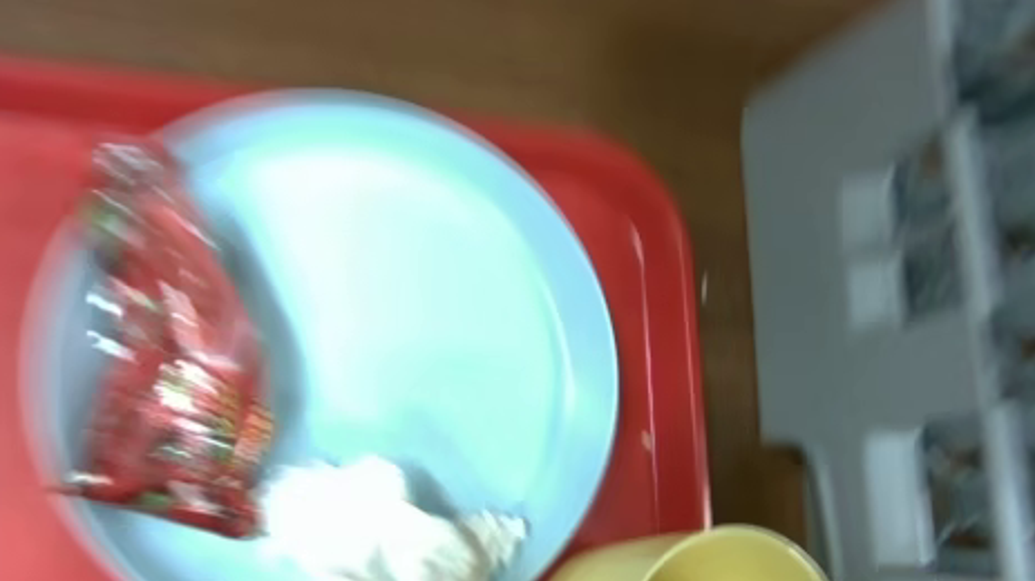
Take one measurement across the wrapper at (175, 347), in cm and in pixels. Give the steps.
Actual span ≈ 9.5 cm
Edges: (163, 516), (186, 195)
Span in the image = √((186 - 163)² + (516 - 195)²) = 322 px
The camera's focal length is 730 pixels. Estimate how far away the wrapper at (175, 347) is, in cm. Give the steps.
Distance from the camera = focal length · actual span / span in the image = 730 · 9.5 / 322 = 21.5 cm
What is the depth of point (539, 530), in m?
0.253
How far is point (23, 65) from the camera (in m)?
0.230
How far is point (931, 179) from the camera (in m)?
0.242
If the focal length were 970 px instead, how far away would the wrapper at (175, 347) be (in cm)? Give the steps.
Distance from the camera = focal length · actual span / span in the image = 970 · 9.5 / 322 = 28.6 cm
